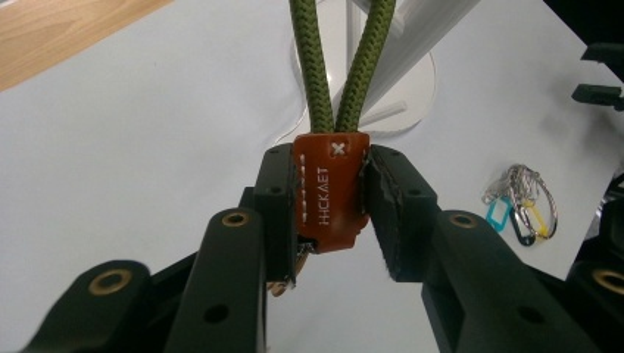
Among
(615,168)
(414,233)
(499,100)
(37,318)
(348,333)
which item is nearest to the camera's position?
(414,233)

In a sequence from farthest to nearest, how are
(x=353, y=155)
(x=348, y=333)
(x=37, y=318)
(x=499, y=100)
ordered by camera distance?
(x=499, y=100) → (x=348, y=333) → (x=37, y=318) → (x=353, y=155)

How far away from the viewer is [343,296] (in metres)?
0.282

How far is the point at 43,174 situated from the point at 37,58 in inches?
4.45

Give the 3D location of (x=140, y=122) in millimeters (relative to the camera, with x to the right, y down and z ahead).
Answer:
(-144, -45, 267)

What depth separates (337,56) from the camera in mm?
332

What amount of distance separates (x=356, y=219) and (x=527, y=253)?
0.350 meters

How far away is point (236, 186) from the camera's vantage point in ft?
0.912

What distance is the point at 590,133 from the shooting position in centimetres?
44.5

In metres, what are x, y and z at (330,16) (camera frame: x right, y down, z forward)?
(0.020, -0.173, 0.344)

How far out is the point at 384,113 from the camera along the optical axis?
32.9cm

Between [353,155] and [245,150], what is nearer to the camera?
[353,155]

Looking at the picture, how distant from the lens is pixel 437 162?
350 mm

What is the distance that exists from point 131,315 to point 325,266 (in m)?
0.241

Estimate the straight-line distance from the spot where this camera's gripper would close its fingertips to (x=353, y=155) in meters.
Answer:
0.012

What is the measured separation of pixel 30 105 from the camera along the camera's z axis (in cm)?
24.6

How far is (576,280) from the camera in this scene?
6.3 centimetres

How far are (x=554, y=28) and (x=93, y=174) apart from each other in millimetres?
626

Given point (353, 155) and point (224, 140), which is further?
point (224, 140)

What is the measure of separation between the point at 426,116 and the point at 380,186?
0.987ft

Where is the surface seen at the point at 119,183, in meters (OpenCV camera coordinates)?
(-0.152, 0.005, 0.251)

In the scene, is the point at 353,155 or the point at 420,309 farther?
the point at 420,309

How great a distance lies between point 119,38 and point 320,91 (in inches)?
10.48

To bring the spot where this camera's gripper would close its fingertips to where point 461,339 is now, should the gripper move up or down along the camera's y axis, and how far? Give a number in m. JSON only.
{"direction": "down", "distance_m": 0.035}

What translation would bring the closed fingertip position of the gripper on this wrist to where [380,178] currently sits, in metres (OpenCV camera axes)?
(0.015, 0.005, -0.017)

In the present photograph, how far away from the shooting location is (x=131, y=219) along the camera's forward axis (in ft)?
0.811

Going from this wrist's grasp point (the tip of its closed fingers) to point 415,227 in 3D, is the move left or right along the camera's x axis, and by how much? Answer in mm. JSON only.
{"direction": "right", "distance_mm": 21}
